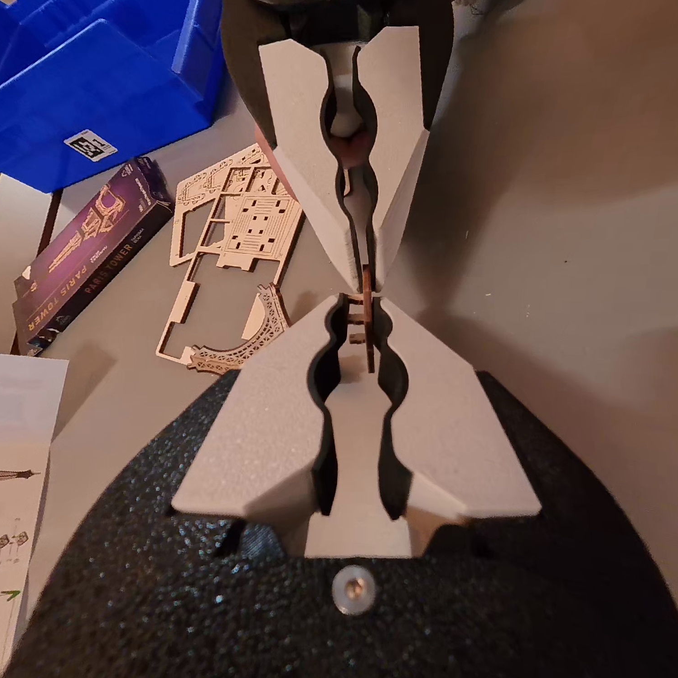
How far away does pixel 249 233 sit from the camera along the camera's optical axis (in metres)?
0.280

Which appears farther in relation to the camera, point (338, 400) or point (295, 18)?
point (338, 400)

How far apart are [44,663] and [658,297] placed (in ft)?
0.701

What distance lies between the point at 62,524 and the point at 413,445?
0.314m

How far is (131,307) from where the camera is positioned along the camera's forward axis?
0.322 metres

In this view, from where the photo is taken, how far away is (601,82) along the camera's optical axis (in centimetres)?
19.3

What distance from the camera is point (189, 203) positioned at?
325mm

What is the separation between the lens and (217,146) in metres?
0.341

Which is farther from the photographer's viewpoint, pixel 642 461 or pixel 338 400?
pixel 338 400

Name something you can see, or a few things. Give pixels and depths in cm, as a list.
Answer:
- blue bin [78, 93]: 32.0 cm
- cut-out wooden sheet [233, 234]: 28.6 cm
- thin wooden plate [368, 328]: 13.3 cm
- grey table [581, 234]: 17.4 cm
- purple box [92, 253]: 34.3 cm

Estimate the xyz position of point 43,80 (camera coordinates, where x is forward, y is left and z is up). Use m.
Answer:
(0.308, 0.237, 0.209)

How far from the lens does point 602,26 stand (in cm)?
20.3

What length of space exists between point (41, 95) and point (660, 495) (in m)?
0.496

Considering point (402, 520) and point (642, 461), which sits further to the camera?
point (402, 520)

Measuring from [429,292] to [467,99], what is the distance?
135 mm

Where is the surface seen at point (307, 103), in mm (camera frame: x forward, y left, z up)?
(144, 12, 92)

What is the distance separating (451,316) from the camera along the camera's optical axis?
192 mm

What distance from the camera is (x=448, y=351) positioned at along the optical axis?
10.2 centimetres
